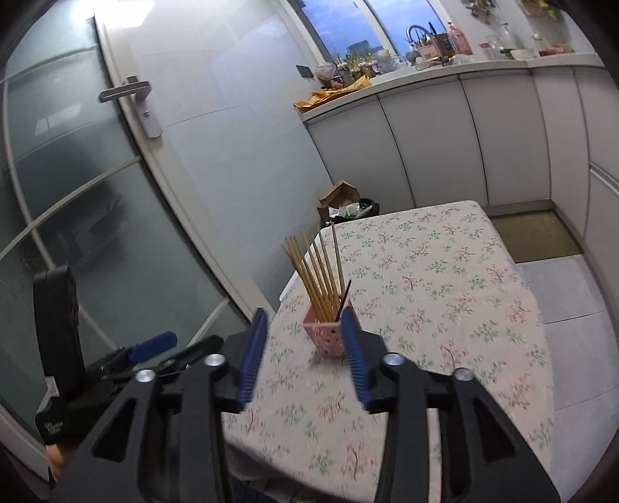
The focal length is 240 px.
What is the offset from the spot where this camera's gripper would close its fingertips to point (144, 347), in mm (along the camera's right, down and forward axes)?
(-166, 57, 62)

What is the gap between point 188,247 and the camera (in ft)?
1.507

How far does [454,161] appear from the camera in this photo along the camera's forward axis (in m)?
0.884

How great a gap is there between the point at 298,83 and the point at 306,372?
138.3 centimetres

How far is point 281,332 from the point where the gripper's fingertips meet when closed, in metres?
0.431

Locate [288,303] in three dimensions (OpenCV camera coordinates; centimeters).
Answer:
(-4.5, 12.4, 61.4)

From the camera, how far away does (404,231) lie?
0.661 m

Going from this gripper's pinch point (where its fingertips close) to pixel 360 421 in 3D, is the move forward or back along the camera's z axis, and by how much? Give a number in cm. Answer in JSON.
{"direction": "forward", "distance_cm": 15.8}

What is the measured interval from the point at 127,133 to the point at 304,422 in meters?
0.628

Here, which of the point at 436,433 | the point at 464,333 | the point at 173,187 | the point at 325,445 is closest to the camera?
the point at 436,433

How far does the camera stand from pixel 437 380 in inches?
2.78

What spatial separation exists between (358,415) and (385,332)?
0.169 meters

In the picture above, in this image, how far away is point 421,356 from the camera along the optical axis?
33.7 centimetres

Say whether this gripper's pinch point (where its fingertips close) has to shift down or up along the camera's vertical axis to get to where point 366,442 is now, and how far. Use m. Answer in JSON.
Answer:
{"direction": "down", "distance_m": 0.228}

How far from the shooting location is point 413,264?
1.755 feet

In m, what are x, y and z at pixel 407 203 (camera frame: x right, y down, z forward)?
(0.526, -0.270, 1.125)

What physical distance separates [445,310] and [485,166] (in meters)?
0.884

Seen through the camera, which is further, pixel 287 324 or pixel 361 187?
pixel 361 187

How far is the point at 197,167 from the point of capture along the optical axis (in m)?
0.606

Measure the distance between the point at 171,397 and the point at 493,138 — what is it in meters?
1.245

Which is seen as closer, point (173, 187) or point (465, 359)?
point (465, 359)

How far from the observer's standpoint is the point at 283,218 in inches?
35.44

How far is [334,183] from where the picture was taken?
1.245 m

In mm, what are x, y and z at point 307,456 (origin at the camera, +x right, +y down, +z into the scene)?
(3, 301, 263)

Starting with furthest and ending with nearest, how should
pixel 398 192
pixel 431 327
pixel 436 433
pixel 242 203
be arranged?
pixel 398 192
pixel 242 203
pixel 431 327
pixel 436 433

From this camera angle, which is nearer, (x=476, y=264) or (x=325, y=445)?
(x=325, y=445)

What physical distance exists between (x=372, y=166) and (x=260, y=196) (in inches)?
24.20
